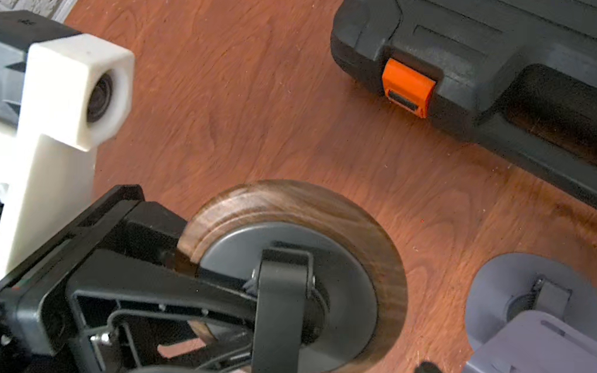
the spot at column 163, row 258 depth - 16 centimeters
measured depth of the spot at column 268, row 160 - 36 centimeters
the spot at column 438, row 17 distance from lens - 26 centimeters
